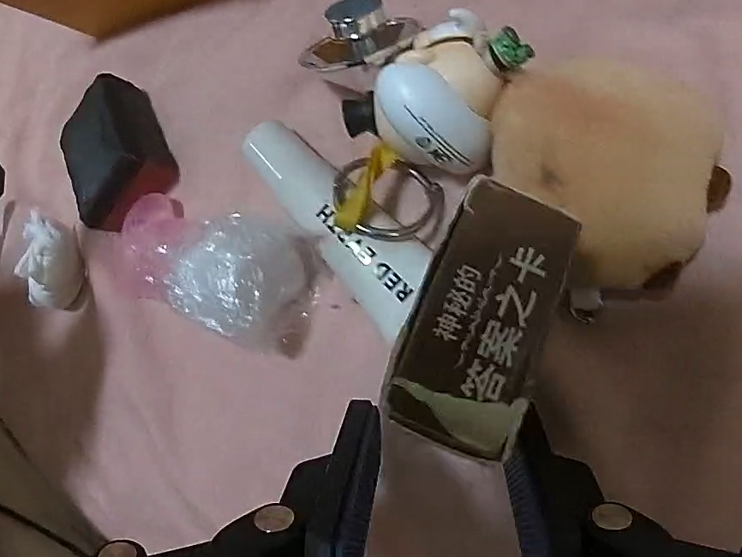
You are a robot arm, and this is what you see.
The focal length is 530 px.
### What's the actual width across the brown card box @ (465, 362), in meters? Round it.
0.02 m.

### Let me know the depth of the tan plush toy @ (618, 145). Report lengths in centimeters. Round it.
10 cm.

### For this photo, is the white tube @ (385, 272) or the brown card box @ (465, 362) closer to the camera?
The brown card box.

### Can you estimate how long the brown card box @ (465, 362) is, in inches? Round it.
2 in.

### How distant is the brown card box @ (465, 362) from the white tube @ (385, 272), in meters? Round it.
0.05 m.

